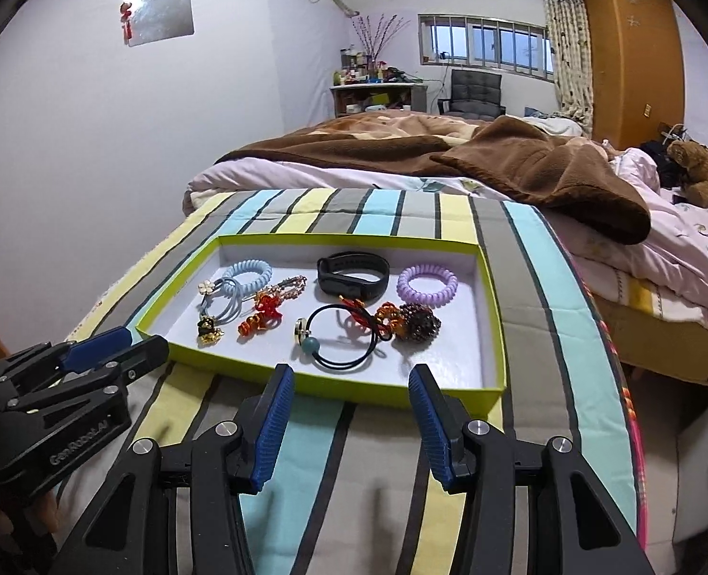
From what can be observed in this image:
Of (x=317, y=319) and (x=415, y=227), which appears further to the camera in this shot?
(x=415, y=227)

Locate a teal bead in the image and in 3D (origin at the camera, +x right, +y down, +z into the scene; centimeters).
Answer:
(315, 347), at (-2.7, 4.2, 20.3)

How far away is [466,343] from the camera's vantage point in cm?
20.6

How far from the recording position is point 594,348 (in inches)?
6.97

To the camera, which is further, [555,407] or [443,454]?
[555,407]

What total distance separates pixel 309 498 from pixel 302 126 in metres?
2.302

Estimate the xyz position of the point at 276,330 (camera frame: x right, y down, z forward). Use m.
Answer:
(-0.063, 0.034, 0.230)

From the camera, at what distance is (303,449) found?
0.154m

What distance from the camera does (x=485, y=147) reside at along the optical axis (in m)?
0.637

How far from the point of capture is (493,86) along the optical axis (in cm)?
177.7

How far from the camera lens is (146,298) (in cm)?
28.2

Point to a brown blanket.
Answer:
[542, 170]

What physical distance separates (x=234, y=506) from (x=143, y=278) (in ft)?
1.220

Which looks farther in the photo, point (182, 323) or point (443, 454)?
point (182, 323)

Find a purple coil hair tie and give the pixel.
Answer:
(427,282)

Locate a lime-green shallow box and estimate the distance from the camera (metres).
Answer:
[490, 312], 0.195 metres

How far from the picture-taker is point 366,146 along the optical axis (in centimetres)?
74.3

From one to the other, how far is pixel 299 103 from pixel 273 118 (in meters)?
0.320

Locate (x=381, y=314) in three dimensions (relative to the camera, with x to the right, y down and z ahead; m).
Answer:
(0.021, 0.021, 0.225)

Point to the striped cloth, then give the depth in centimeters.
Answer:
[533, 284], 25.0 centimeters

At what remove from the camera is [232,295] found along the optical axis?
0.264 metres

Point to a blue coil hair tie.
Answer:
(248, 267)

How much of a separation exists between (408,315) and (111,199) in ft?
4.464
